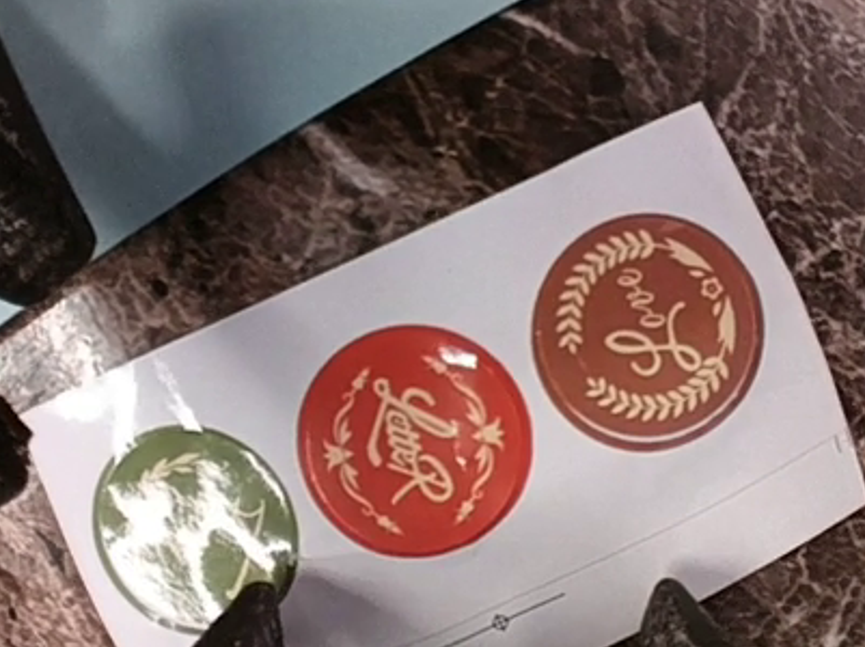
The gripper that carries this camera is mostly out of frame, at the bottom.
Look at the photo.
Is the green sticker near x=193, y=512 further left than the gripper is?
yes
Is the brown sticker near x=648, y=337 on the gripper's right or left side?
right
How far away along the pointing direction is the green sticker near x=193, y=512 from the gripper fingertips, in cm? Write numbers in words.
one centimetre
how much sideways and how much vertical for the gripper to target the round red sticker near x=415, y=430
I need it in cm. Write numbers in words.
one centimetre to the left and two centimetres up
Using the camera on the wrist, should the hand be nudged up or down to point right at the brown sticker near x=648, y=337?
up
